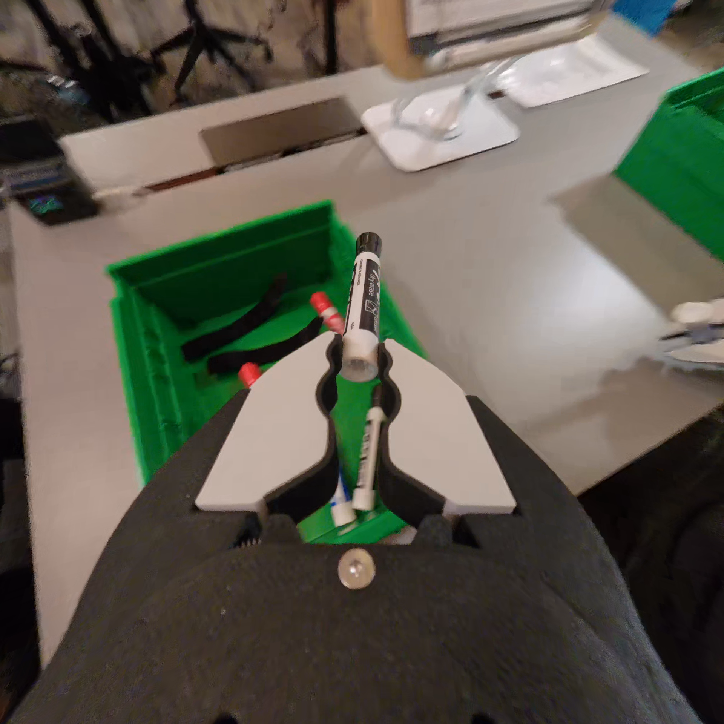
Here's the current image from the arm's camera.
depth of pixel [72, 180]
Tell me briefly.
That's 373mm.
In this picture, how far from the camera is pixel [670, 207]? Tell me briefly.
438mm from the camera.
Is pixel [503, 403] nearer the camera than pixel [459, 160], or is it the reverse? Tell me briefly.
Pixel [503, 403], by the look of it.
How far from the camera would you say pixel [652, 149] is? Tell me briefly.
It's roughly 422mm from the lens.
Is pixel [642, 667] or pixel [406, 308] the nearer one? Tell me briefly.
Pretty sure it's pixel [642, 667].
What's the 3D distance pixel [642, 667] to pixel [652, 149]? Tell me briefly.
approx 625mm
